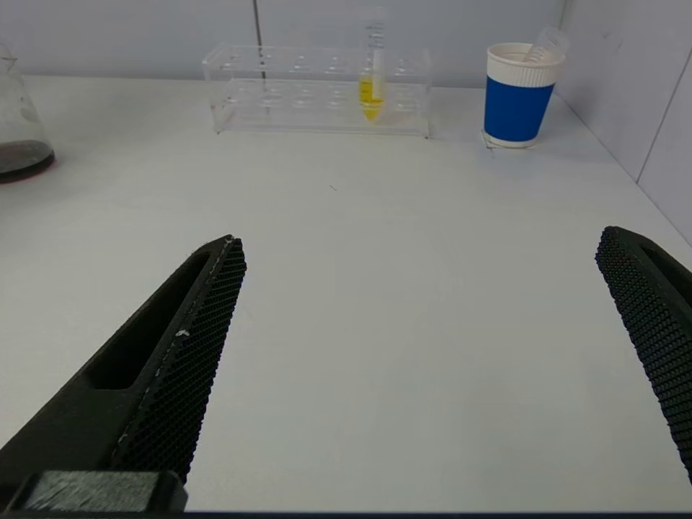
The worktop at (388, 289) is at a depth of 32.0cm.
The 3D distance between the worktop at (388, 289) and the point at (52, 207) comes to 29.2cm.
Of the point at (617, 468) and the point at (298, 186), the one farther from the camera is the point at (298, 186).
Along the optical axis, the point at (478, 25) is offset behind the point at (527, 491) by 41.3cm.
